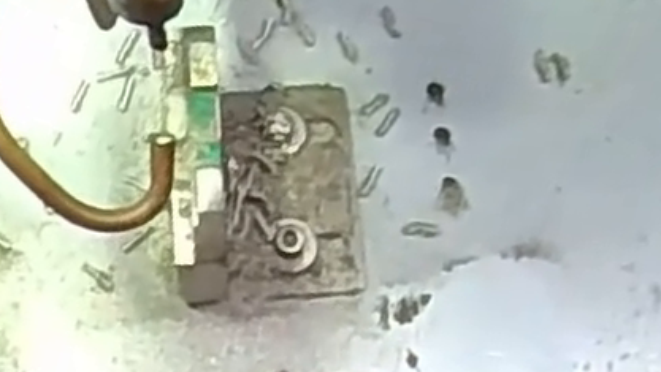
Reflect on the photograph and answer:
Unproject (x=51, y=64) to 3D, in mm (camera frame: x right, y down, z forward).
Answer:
(-67, -29, 258)

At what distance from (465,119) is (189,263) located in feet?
0.28

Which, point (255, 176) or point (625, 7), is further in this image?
point (625, 7)

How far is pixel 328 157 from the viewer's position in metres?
0.26

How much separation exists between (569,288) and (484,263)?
20 mm

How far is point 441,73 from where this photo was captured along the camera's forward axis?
26.6cm

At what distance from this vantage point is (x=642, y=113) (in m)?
0.27

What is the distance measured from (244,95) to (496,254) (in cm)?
6.9

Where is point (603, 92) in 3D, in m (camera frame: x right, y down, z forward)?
(0.065, -0.022, 0.267)

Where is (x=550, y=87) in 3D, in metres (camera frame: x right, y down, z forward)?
(0.053, -0.024, 0.266)

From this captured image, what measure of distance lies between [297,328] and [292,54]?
0.07m

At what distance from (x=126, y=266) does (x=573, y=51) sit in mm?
119

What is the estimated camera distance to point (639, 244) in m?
0.26

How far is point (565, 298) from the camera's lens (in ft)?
0.82

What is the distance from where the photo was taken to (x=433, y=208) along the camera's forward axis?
25.5cm

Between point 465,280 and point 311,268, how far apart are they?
0.115 feet

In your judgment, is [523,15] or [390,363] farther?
[523,15]

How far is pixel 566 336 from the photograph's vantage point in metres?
0.25

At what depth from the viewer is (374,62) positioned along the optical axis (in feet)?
0.87

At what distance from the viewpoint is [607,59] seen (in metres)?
0.27
